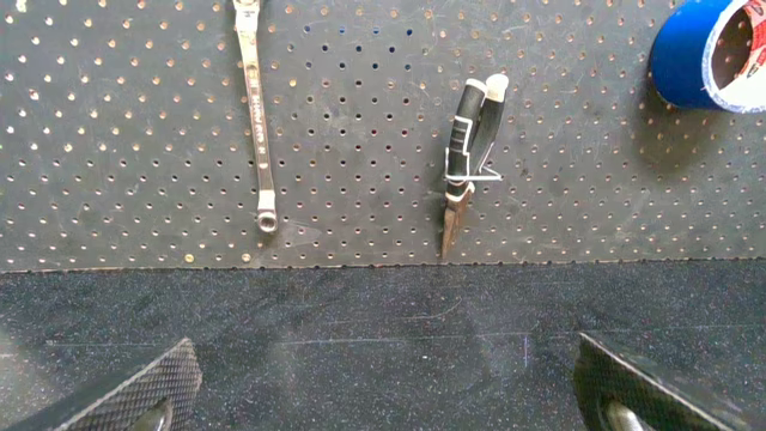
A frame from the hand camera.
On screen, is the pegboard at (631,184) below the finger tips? No.
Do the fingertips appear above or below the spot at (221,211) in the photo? Below.
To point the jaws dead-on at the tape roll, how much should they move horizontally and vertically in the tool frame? Right by 224 mm, up by 56 mm.
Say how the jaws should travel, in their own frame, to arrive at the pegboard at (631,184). Right by 224 mm, down by 61 mm, forward by 283 mm.
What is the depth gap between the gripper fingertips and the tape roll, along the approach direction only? 245 mm.
